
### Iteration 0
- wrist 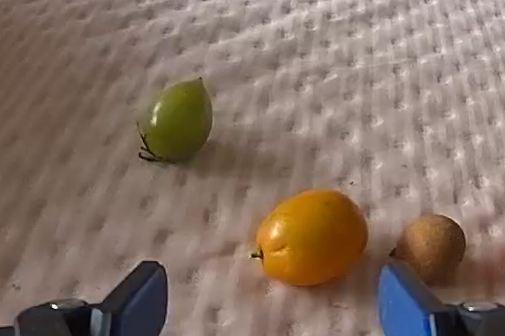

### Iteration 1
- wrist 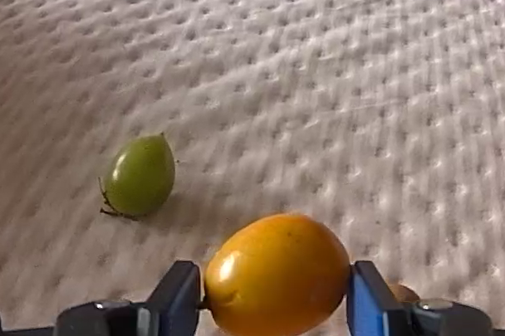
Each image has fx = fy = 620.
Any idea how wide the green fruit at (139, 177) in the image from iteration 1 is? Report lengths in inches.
1.1 inches
